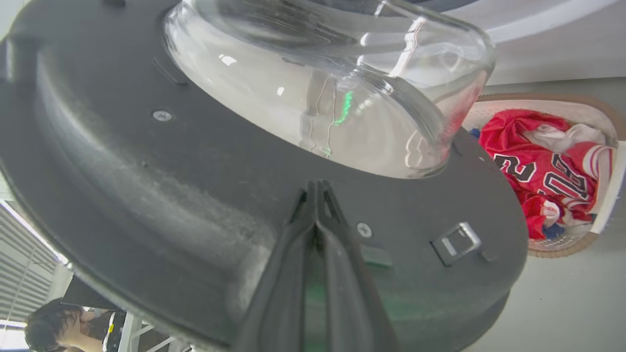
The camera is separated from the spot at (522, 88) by 43.1 centimetres.
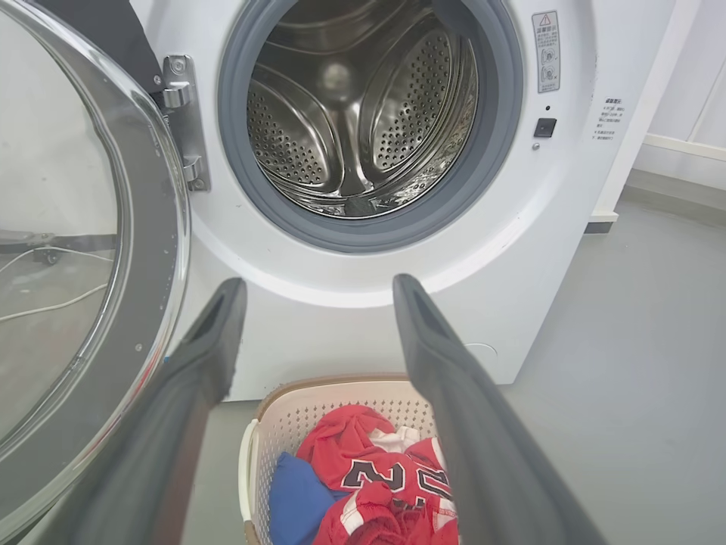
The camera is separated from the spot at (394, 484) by 46.3 centimetres.
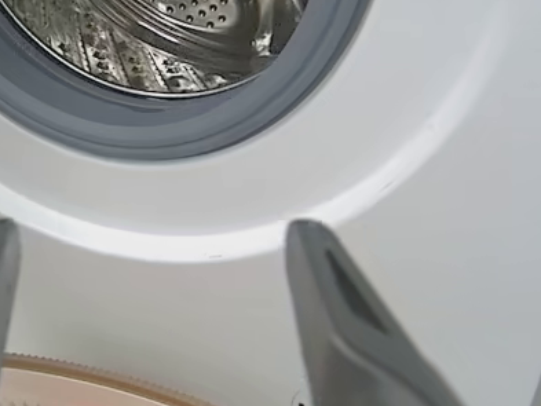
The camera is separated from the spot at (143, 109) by 48.3 centimetres.
